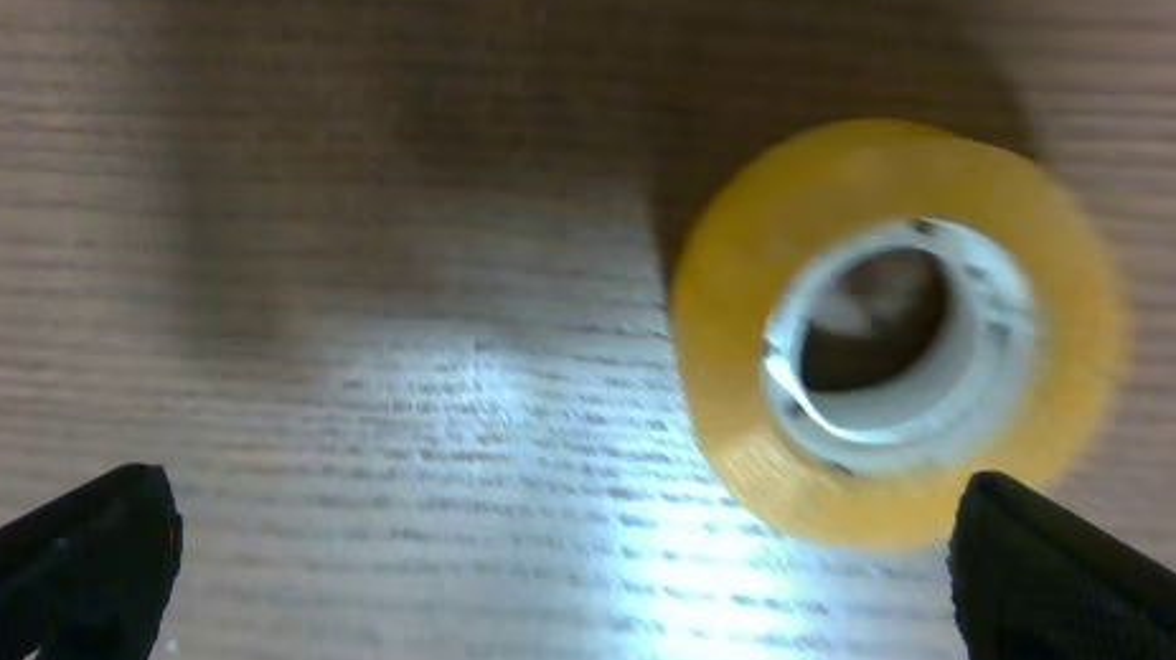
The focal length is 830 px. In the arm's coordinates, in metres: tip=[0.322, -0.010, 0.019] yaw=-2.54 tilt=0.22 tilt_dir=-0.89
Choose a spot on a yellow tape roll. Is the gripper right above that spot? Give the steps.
Yellow tape roll: pixel (847, 465)
Where the gripper would land: (550, 396)
Error right in the picture ≈ 0.040 m
Error up in the picture ≈ -0.002 m
Picture right, in the arm's axes = (cos(yaw), sin(yaw)) = (cos(-2.54), sin(-2.54)) = (-0.824, -0.566)
Picture up, in the arm's axes = (-sin(yaw), cos(yaw)) = (0.566, -0.824)
Move = error right × picture right + error up × picture up = 0.040 × (-0.824, -0.566) + (-0.002) × (0.566, -0.824) = (-0.034, -0.021) m
Goal = tip + move = (0.322, -0.010) + (-0.034, -0.021) = (0.288, -0.031) m
Distance to move = √((-0.034)² + (-0.021)²) = 0.040 m
Lined up (within 0.02 m)? 0.040 ≥ 0.02, so no
